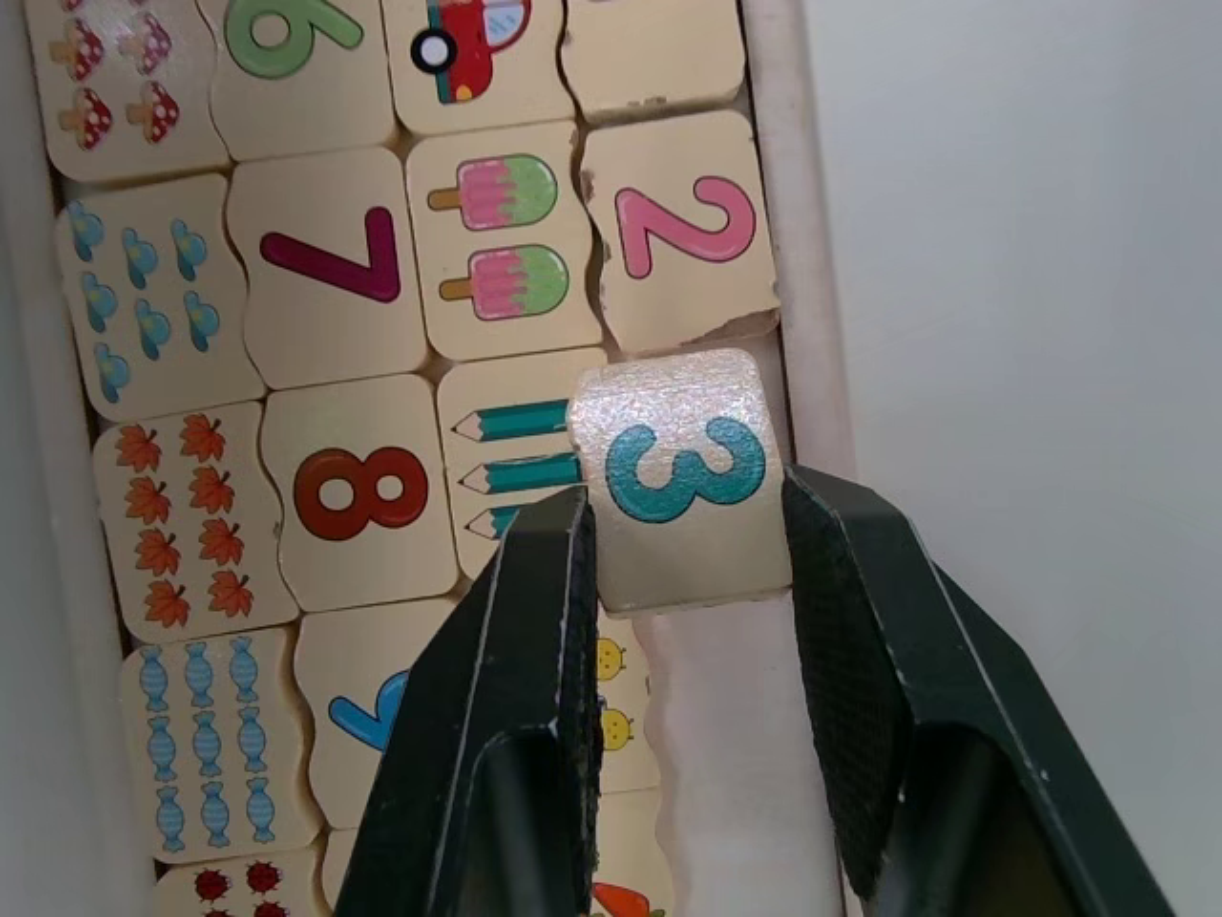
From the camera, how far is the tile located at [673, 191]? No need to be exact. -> That's 12 centimetres.
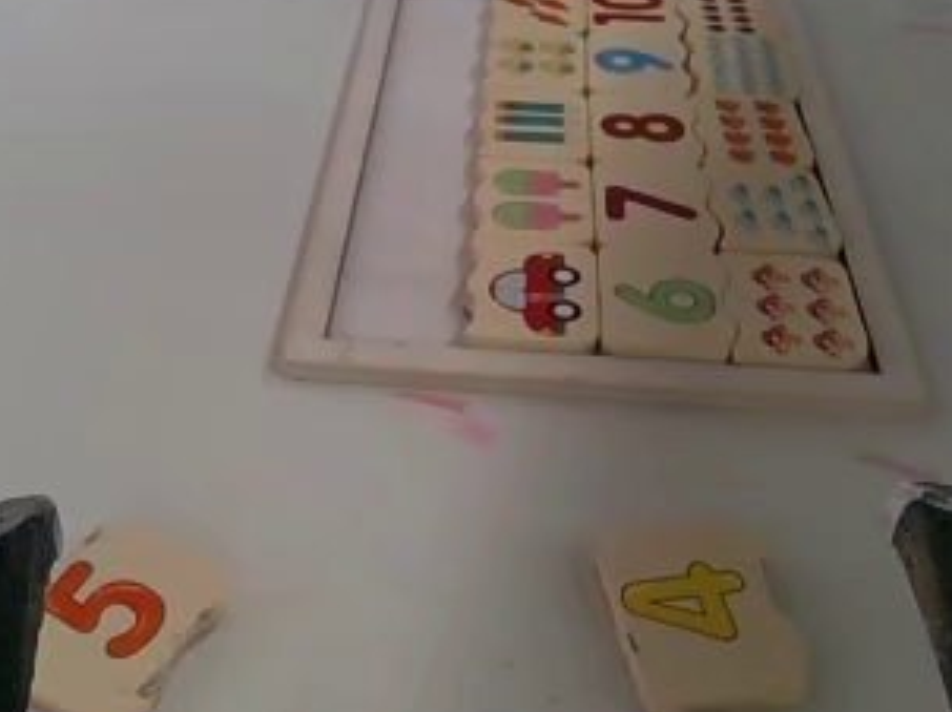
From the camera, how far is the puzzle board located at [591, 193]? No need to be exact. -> That's 30 centimetres.
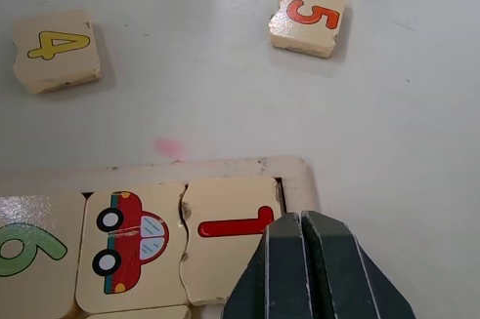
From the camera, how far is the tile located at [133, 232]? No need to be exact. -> That's 11 centimetres.
